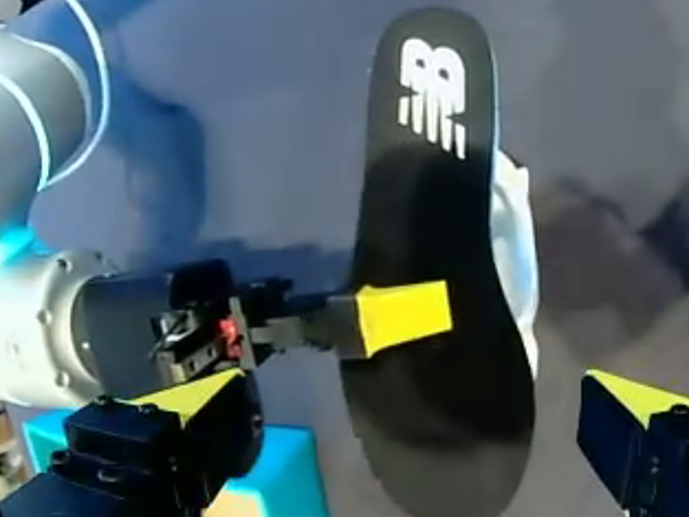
### Range to the surface at [263, 40] in centimetres? Digits only.
48.6

### Pick the nearer of the surface at [485, 93] and the surface at [67, 229].
surface at [485, 93]

### Camera-to-surface at [428, 102] range in centimetres? Digits only.
19.5

### what is distance of the surface at [586, 148] to the camera
Answer in centimetres. Digits only.
39.6

### Find the distance between the surface at [399, 295] and the camera. Answer in centimetres. Digits only.
18.9

